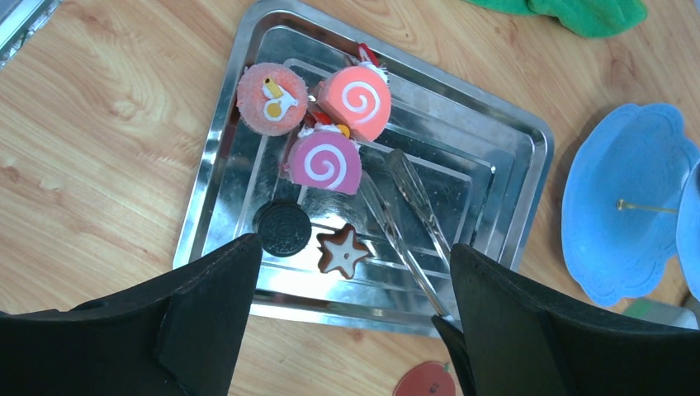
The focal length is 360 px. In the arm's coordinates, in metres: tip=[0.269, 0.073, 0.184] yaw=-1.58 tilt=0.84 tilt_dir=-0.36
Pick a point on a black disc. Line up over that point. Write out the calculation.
Black disc: at (284, 228)
Going straight down, the gripper lands at: (287, 204)
Offset right in the image ≈ -0.003 m
Offset up in the image ≈ -0.021 m
Image right, in the arm's axes = (cos(yaw), sin(yaw)) = (cos(-1.58), sin(-1.58)) = (-0.009, -1.000)
Image up, in the arm's axes = (-sin(yaw), cos(yaw)) = (1.000, -0.009)
Move = offset right × image right + offset up × image up = -0.003 × (-0.009, -1.000) + (-0.021) × (1.000, -0.009) = (-0.021, 0.003) m
Target = tip + move = (0.269, 0.073) + (-0.021, 0.003) = (0.248, 0.076) m
Length of the move = √((-0.021)² + 0.003²) = 0.021 m
Lined up before the move (within 0.02 m)? 0.021 ≥ 0.02, so no
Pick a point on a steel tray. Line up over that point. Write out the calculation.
Steel tray: at (494, 177)
Going straight down, the gripper lands at: (287, 204)
Offset right in the image ≈ 0.227 m
Offset up in the image ≈ 0.024 m
Image right, in the arm's axes = (cos(yaw), sin(yaw)) = (cos(-1.58), sin(-1.58)) = (-0.009, -1.000)
Image up, in the arm's axes = (-sin(yaw), cos(yaw)) = (1.000, -0.009)
Move = offset right × image right + offset up × image up = 0.227 × (-0.009, -1.000) + 0.024 × (1.000, -0.009) = (0.022, -0.227) m
Target = tip + move = (0.269, 0.073) + (0.022, -0.227) = (0.291, -0.154) m
Length of the move = √(0.022² + (-0.227)²) = 0.228 m
Lined up before the move (within 0.02 m)? 0.228 ≥ 0.02, so no
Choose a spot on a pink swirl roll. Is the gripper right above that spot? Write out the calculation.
Pink swirl roll: at (323, 163)
Going straight down, the gripper lands at: (287, 204)
Offset right in the image ≈ 0.024 m
Offset up in the image ≈ 0.035 m
Image right, in the arm's axes = (cos(yaw), sin(yaw)) = (cos(-1.58), sin(-1.58)) = (-0.009, -1.000)
Image up, in the arm's axes = (-sin(yaw), cos(yaw)) = (1.000, -0.009)
Move = offset right × image right + offset up × image up = 0.024 × (-0.009, -1.000) + 0.035 × (1.000, -0.009) = (0.035, -0.024) m
Target = tip + move = (0.269, 0.073) + (0.035, -0.024) = (0.304, 0.049) m
Length of the move = √(0.035² + (-0.024)²) = 0.042 m
Lined up (within 0.02 m)? 0.042 ≥ 0.02, so no
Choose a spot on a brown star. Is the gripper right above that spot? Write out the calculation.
Brown star: at (342, 252)
Going straight down, the gripper lands at: (287, 204)
Offset right in the image ≈ 0.050 m
Offset up in the image ≈ -0.046 m
Image right, in the arm's axes = (cos(yaw), sin(yaw)) = (cos(-1.58), sin(-1.58)) = (-0.009, -1.000)
Image up, in the arm's axes = (-sin(yaw), cos(yaw)) = (1.000, -0.009)
Move = offset right × image right + offset up × image up = 0.050 × (-0.009, -1.000) + (-0.046) × (1.000, -0.009) = (-0.046, -0.050) m
Target = tip + move = (0.269, 0.073) + (-0.046, -0.050) = (0.223, 0.023) m
Length of the move = √((-0.046)² + (-0.050)²) = 0.068 m
Lined up (within 0.02 m)? 0.068 ≥ 0.02, so no
